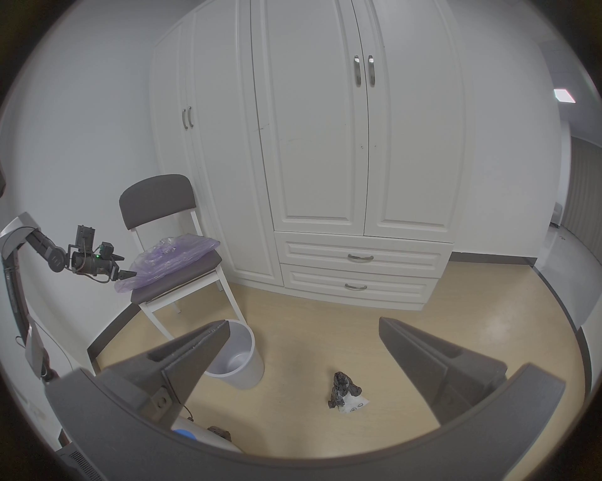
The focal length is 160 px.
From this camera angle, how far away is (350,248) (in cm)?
67.5

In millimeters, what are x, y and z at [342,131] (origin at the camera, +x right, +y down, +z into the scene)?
(140, -368, 474)

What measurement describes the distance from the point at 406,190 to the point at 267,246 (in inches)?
26.06

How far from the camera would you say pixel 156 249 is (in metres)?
0.60

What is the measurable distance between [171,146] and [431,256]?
142.1 cm

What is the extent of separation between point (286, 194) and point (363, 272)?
487 mm

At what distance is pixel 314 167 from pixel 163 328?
87.9cm

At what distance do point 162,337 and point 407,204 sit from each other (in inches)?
54.90

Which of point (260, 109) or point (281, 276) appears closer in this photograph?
point (260, 109)

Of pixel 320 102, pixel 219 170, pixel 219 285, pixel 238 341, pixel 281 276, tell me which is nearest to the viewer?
pixel 320 102

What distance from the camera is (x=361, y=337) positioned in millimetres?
678

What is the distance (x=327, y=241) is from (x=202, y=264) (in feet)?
1.69

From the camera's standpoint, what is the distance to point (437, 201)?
476 mm

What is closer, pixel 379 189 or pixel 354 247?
pixel 379 189

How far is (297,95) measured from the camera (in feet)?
1.47

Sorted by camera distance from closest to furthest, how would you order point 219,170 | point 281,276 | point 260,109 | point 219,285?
point 260,109
point 219,170
point 281,276
point 219,285

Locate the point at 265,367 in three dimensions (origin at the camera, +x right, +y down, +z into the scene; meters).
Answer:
(-0.151, 0.548, 0.588)

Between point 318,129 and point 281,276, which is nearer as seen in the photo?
point 318,129

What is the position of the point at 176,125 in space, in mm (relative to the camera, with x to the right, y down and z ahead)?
(-661, -614, 615)

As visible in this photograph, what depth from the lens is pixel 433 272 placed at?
0.60 metres

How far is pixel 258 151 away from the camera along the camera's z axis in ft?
1.93

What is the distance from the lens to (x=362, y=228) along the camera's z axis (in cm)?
62.2

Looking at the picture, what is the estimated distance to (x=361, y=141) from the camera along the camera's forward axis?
47.2 centimetres
